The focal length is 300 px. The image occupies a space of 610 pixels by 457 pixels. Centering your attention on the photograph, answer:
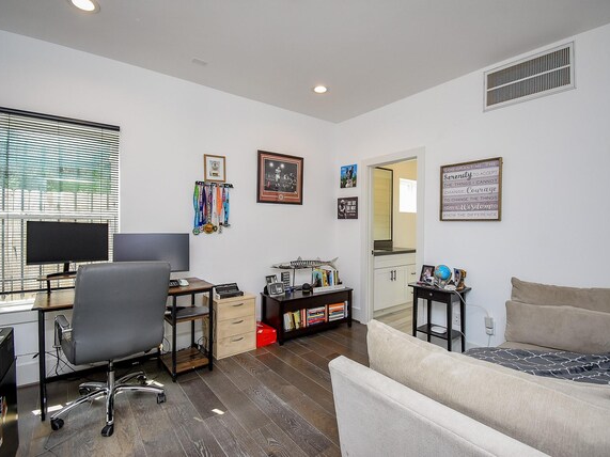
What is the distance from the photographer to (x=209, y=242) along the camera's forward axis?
3.33m

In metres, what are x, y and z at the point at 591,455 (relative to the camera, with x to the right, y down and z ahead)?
(0.65, 0.51, 0.66)

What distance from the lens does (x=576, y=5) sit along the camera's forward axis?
1929 mm

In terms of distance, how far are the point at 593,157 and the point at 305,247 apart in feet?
9.81

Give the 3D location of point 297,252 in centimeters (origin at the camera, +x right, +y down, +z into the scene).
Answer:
(-9, 32, 404)

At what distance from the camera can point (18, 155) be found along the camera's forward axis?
8.15ft

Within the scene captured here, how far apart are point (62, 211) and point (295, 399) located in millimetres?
2471

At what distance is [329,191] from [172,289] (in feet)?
8.35

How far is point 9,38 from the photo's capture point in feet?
7.99

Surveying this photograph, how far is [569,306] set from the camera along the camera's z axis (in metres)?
1.97

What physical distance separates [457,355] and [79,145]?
3208 mm

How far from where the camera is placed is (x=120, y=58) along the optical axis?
9.11 ft

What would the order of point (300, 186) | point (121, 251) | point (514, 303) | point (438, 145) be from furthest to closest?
point (300, 186), point (438, 145), point (121, 251), point (514, 303)

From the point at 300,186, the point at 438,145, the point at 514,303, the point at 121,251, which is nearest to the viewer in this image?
the point at 514,303

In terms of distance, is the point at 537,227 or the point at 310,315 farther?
the point at 310,315

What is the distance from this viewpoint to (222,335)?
2979mm

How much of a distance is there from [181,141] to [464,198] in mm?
2908

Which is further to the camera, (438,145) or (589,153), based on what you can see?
(438,145)

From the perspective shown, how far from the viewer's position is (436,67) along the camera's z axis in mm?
2782

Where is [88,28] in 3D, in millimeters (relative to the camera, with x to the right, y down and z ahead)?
(-1627, -1506, 2338)

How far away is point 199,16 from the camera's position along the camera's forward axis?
2.17 meters

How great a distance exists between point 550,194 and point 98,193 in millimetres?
3862

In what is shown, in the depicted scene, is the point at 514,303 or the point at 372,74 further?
the point at 372,74
